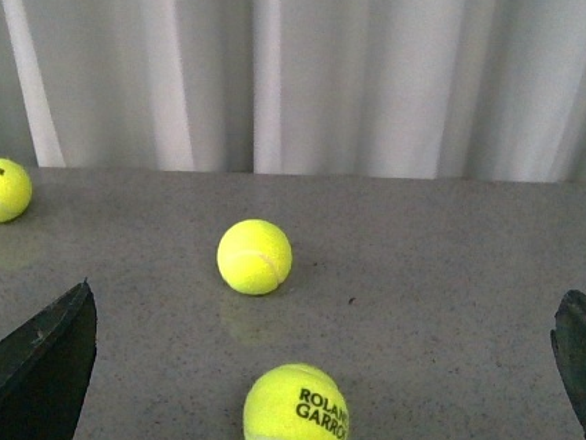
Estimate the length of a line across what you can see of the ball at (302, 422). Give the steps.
True size ≈ 6.6 cm
Opposite edges: (243, 422), (349, 422)
Size in the image = 349 - 243 = 106 px
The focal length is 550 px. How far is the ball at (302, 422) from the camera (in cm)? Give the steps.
Distance = focal length * true size / size in the image = 550 * 6.6 / 106 = 34.2 cm
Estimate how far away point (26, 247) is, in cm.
56.6
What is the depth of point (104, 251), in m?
0.562
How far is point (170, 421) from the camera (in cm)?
39.0
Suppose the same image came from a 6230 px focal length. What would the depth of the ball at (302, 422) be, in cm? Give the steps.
Distance = focal length * true size / size in the image = 6230 * 6.6 / 106 = 387.9 cm
